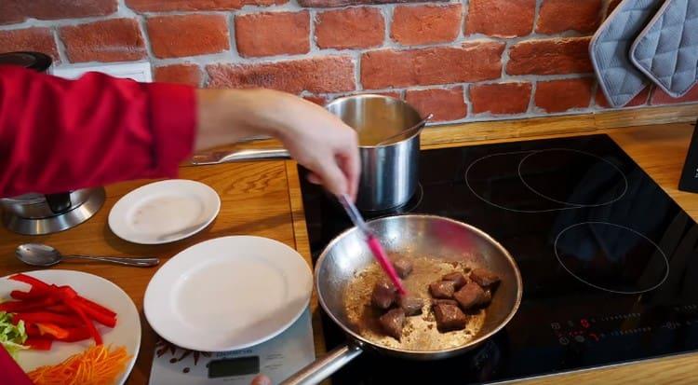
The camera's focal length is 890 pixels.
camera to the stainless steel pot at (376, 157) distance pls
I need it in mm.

Approx. 1229 mm.

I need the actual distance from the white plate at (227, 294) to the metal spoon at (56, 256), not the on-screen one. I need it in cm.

Approx. 24.7 cm.

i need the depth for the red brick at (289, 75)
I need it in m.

Approx. 1.397 m.

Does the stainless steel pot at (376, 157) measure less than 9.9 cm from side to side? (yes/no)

No.

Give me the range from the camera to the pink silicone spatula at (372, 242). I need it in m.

Approx. 1.087 m.

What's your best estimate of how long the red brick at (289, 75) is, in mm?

Approx. 226 mm.

